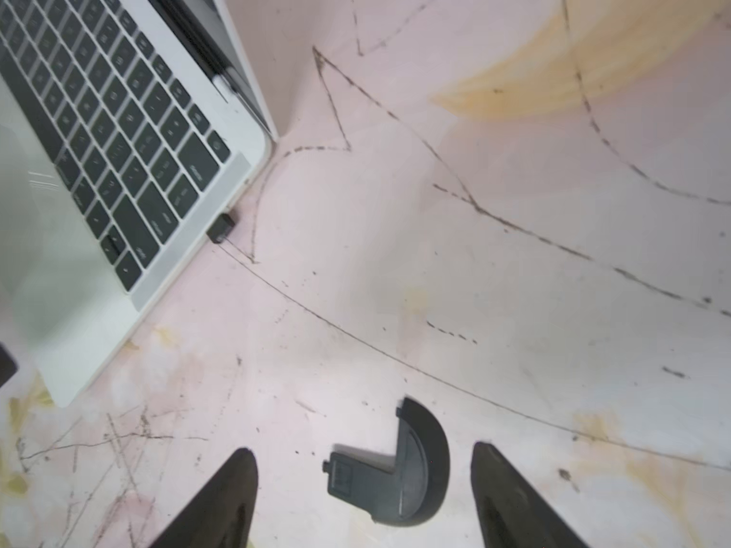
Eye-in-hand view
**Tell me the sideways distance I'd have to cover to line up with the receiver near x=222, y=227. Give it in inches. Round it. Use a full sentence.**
The TCP must translate sideways to align with the receiver near x=222, y=227, by 3 in to the left.

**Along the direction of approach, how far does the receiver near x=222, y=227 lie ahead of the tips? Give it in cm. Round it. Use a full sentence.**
Counting only the direction the gripper points, the receiver near x=222, y=227 is ahead of the jaw tips by 10 cm.

